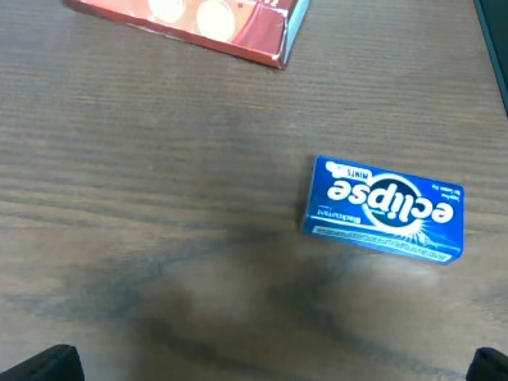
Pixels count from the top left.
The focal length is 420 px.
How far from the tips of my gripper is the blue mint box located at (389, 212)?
Roughly 4.9in
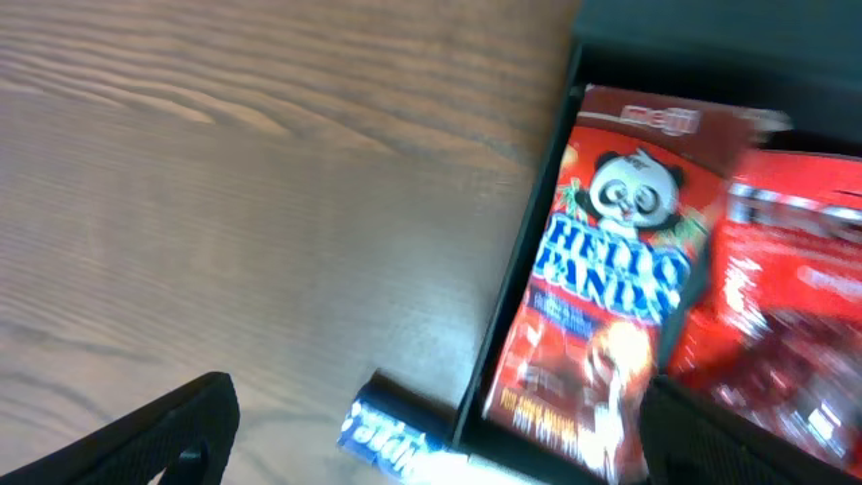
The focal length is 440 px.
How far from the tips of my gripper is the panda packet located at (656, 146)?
Roughly 5.0in
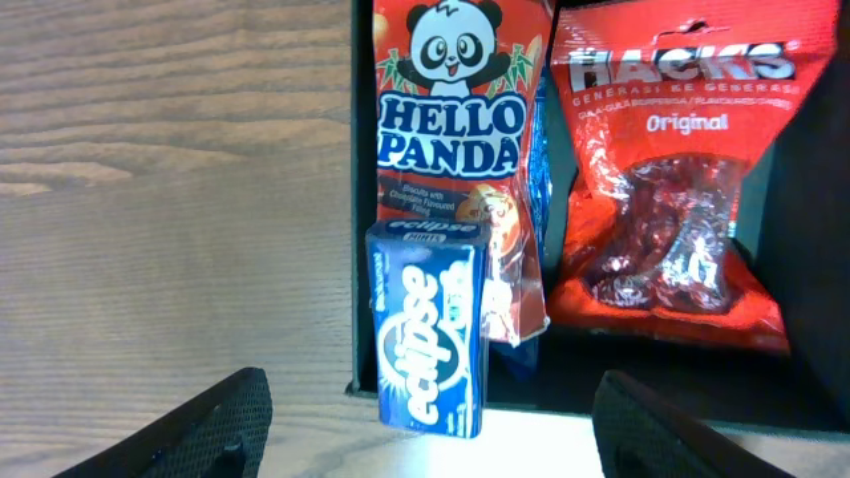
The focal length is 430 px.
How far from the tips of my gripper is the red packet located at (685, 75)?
Roughly 6.6in
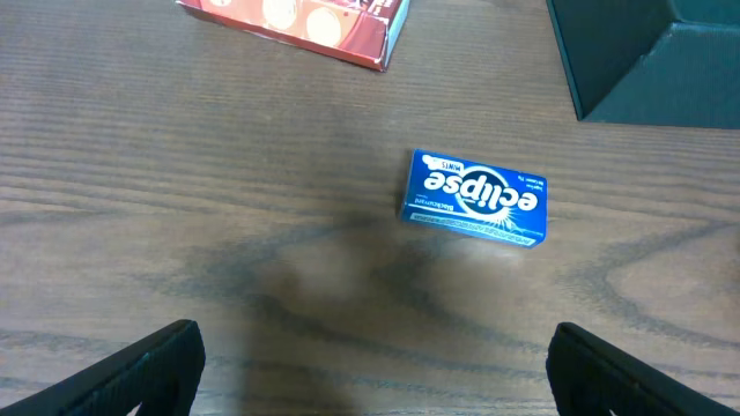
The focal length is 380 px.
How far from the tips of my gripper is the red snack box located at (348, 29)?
Roughly 7.7in
